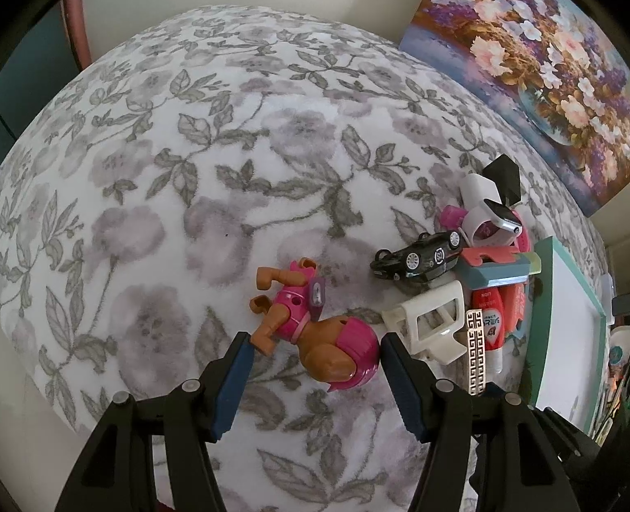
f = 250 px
Quick one: depth of the grey floral cloth seen at <242, 163>, in millimetres?
Answer:
I'd estimate 181 millimeters.
Please tell me the depth of the spot at <506, 248> as seen from the camera. Give it in millimetres.
Answer:
Approximately 177 millimeters.
Which has the larger depth value, the spot at <231, 150> or the spot at <281, 371>?
Answer:
The spot at <231, 150> is further away.
The spot at <363, 409>: less than 200 millimeters from camera?
Answer:
Yes.
